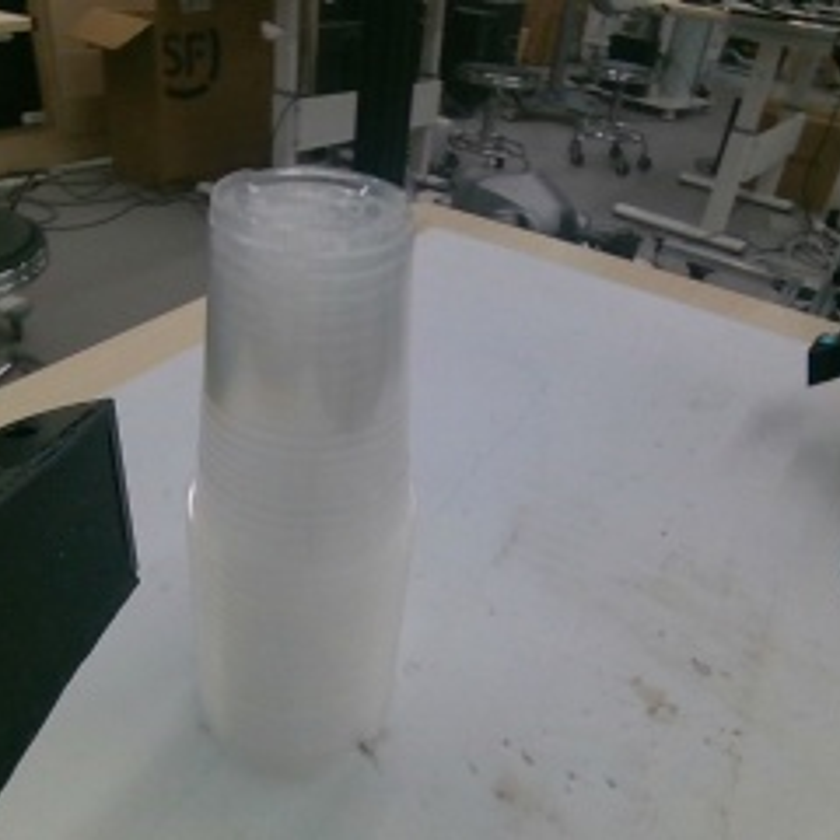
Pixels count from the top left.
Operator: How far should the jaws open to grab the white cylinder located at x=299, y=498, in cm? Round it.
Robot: 6 centimeters
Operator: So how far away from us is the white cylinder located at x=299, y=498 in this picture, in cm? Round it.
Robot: 20 centimeters
